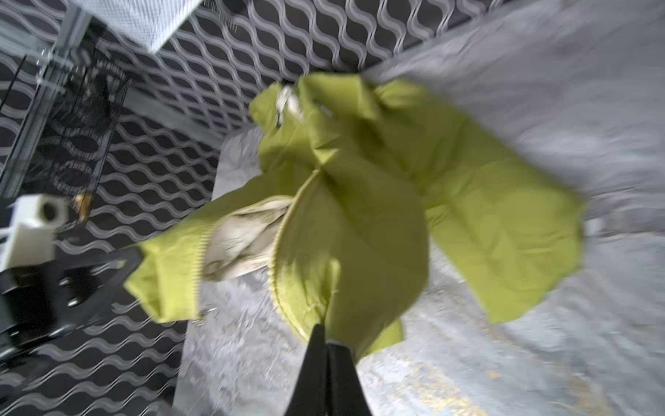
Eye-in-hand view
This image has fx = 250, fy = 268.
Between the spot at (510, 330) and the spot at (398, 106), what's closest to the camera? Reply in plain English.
The spot at (510, 330) is nearer the lens.
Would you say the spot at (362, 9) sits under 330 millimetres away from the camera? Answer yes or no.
no
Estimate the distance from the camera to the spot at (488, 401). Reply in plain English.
Depth: 294 millimetres.
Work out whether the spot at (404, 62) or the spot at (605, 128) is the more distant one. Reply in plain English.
The spot at (404, 62) is further.
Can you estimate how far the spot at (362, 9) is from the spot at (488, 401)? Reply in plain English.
Looks like 565 millimetres.
